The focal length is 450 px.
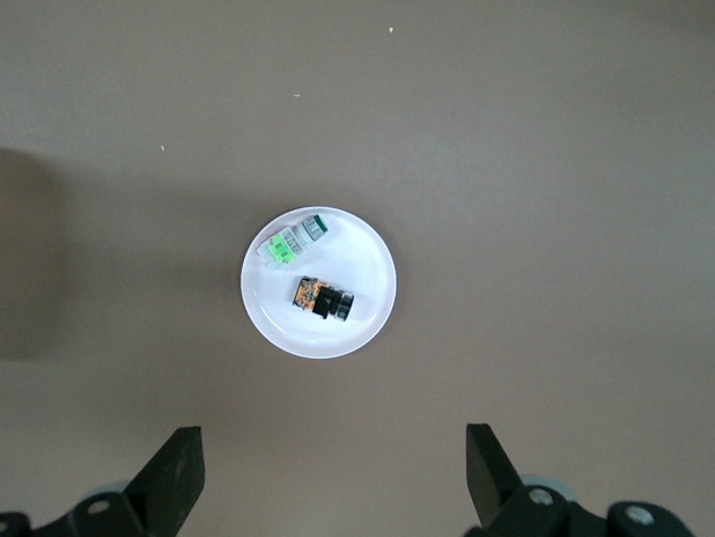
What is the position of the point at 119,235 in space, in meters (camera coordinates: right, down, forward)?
(-0.285, -0.039, 0.537)

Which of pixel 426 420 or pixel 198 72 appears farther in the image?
pixel 426 420

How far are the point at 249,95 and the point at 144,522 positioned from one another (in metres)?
0.483

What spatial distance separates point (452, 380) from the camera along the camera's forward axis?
22.65 inches

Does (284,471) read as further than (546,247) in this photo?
Yes

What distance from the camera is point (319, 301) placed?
524 millimetres

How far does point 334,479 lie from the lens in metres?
0.598

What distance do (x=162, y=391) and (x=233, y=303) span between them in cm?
15.0

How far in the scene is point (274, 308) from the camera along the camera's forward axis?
1.811 ft

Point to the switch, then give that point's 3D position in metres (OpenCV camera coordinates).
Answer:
(322,301), at (-0.041, 0.039, 0.524)

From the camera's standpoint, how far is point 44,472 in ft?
1.935

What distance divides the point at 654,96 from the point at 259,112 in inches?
18.19

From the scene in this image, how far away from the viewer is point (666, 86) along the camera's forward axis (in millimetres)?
516

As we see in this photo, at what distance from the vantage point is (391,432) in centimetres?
58.7

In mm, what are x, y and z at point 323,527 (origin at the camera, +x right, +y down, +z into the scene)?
(-47, 356, 610)

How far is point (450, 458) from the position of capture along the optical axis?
59.5cm

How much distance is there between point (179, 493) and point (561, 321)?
0.533 m
